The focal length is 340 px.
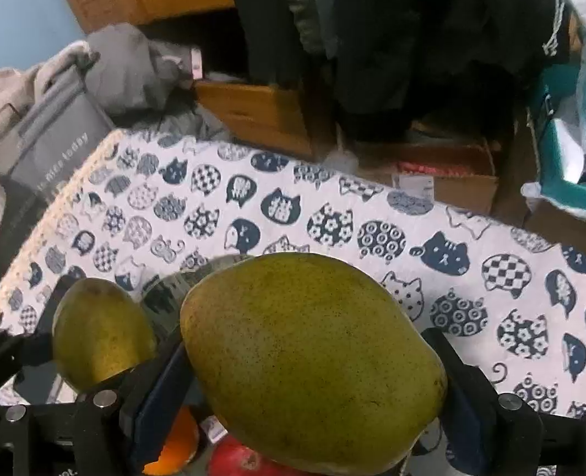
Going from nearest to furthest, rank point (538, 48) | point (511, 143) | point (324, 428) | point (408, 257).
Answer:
point (324, 428) → point (408, 257) → point (538, 48) → point (511, 143)

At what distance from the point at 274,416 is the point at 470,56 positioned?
0.50 meters

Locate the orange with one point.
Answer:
(173, 443)

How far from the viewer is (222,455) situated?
0.546ft

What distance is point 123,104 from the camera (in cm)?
62.9

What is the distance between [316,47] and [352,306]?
47.1 centimetres

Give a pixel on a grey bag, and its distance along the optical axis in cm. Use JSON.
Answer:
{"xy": [40, 151], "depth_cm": 40.8}

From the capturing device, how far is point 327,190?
0.998ft

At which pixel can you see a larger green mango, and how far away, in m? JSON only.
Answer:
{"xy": [310, 366], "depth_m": 0.076}

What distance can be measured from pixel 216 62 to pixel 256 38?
410mm

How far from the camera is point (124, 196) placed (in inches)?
15.12

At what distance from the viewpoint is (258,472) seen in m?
0.15

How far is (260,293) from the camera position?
3.46 inches

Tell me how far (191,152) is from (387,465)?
376 mm

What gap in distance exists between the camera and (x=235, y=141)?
89.6 centimetres

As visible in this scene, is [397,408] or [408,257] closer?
[397,408]

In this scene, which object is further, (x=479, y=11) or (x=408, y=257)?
(x=479, y=11)

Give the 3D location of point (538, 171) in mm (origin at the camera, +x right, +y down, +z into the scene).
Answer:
(299, -83, 331)

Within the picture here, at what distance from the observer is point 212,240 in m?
0.33

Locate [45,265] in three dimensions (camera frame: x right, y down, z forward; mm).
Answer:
(-324, 35, 359)
